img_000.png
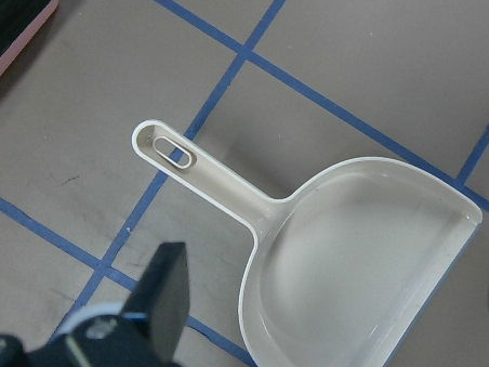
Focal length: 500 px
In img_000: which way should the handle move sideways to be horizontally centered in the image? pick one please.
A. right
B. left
A
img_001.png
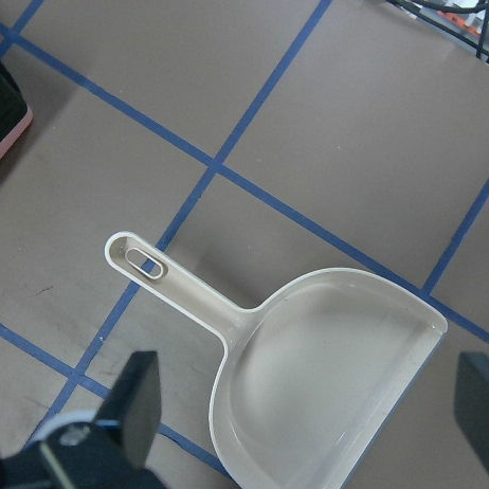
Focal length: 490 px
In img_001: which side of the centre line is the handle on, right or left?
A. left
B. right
A
